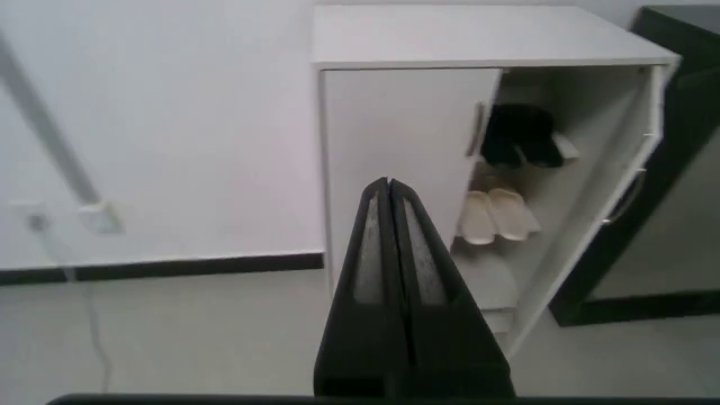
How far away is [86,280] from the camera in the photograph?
1.085 m

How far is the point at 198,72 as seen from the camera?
0.719 meters

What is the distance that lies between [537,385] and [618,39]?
2.657 ft

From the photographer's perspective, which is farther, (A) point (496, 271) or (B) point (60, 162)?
(A) point (496, 271)

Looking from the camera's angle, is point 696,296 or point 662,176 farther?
point 696,296

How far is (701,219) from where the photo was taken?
2.546 feet

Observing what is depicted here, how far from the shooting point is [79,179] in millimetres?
845

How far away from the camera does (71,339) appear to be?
3.222ft

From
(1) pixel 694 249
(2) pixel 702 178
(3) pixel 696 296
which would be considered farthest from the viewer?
(3) pixel 696 296

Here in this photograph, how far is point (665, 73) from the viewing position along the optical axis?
0.519 m

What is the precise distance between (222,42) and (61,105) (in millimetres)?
358

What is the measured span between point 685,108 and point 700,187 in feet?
0.542

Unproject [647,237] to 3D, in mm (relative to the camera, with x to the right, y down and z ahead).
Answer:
(612, 63, 780)

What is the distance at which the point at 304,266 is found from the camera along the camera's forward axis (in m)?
1.132

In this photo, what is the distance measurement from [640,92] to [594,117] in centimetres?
10.0

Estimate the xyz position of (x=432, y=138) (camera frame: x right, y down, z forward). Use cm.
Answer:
(10.9, -10.2, 54.9)

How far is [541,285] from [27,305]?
4.468ft

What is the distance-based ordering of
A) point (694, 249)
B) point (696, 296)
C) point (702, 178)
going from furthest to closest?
point (696, 296), point (694, 249), point (702, 178)

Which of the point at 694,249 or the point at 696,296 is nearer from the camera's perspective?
the point at 694,249

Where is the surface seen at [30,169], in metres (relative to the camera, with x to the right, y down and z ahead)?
(-0.736, -0.088, 0.832)

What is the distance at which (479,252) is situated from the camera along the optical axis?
3.433 ft

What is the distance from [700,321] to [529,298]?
2.073ft

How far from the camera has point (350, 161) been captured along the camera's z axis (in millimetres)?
553
